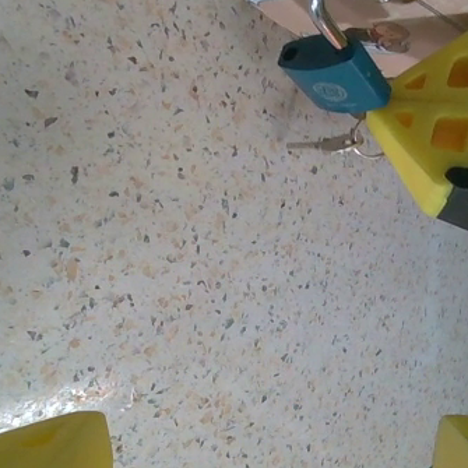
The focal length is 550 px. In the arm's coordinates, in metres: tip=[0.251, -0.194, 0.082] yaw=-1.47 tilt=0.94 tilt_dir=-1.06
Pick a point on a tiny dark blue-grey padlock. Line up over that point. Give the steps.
Tiny dark blue-grey padlock: at (330, 66)
Where the gripper would land: (51, 347)
Offset right in the image ≈ 0.058 m
Offset up in the image ≈ 0.073 m
Image right, in the arm's axes = (cos(yaw), sin(yaw)) = (cos(-1.47), sin(-1.47)) = (0.101, -0.995)
Image up, in the arm's axes = (-sin(yaw), cos(yaw)) = (0.995, 0.101)
Move = offset right · image right + offset up · image up = 0.058 · (0.101, -0.995) + 0.073 · (0.995, 0.101) = (0.078, -0.050) m
Target = tip + move = (0.251, -0.194) + (0.078, -0.050) = (0.329, -0.244) m
Distance to move = √(0.078² + (-0.050)²) = 0.093 m
Lined up already (within 0.02 m)? 0.093 ≥ 0.02, so no
